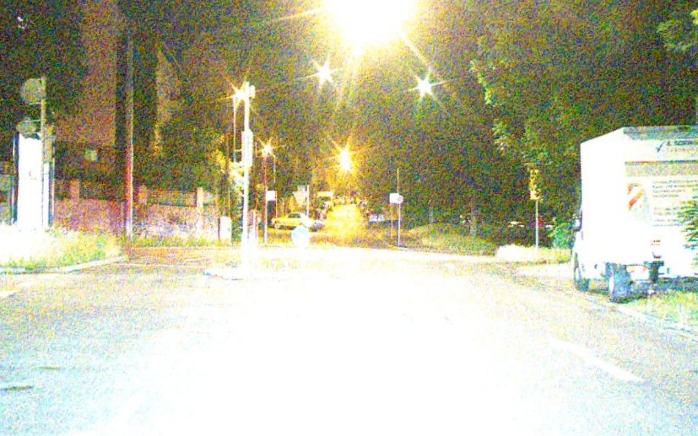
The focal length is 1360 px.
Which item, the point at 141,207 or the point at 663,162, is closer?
the point at 663,162

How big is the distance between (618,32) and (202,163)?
107ft

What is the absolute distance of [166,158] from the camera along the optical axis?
247 feet

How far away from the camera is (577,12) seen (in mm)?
34764

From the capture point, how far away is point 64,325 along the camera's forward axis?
17.5 metres

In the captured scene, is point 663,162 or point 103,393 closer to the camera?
point 103,393

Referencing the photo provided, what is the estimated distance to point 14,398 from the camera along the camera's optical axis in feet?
36.2

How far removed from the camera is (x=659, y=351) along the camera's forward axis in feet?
53.7

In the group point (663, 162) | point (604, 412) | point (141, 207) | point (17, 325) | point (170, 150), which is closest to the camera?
point (604, 412)

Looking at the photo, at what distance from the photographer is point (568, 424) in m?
10.1

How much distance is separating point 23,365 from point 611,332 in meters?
8.86

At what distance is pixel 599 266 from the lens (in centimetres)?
2844

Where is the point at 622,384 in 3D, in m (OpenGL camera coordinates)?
(2.56, -1.48, -12.71)

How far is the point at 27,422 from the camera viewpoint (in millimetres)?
9760

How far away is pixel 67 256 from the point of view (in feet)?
103

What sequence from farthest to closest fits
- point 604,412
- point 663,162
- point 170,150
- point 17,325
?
point 170,150
point 663,162
point 17,325
point 604,412

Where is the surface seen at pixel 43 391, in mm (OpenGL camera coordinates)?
(-2538, -1377, -11389)

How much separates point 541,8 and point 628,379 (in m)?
23.2

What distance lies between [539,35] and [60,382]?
25.2 m

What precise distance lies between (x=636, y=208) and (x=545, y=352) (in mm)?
8380

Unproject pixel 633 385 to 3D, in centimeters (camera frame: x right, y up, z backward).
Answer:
(264, -148, -1259)

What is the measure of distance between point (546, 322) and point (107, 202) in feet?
139

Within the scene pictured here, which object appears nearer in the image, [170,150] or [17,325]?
[17,325]
